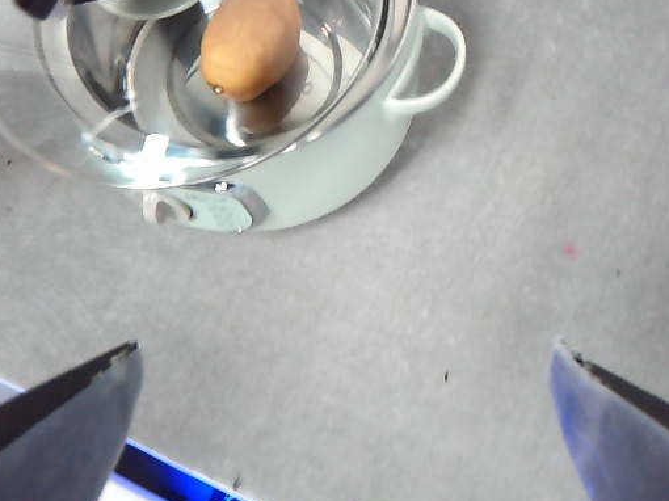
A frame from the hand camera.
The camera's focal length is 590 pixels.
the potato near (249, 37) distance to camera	0.39 metres.
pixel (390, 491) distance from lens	0.40 metres.
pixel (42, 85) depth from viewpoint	0.37 metres.
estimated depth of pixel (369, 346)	0.43 metres.
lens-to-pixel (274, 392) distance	0.43 metres.
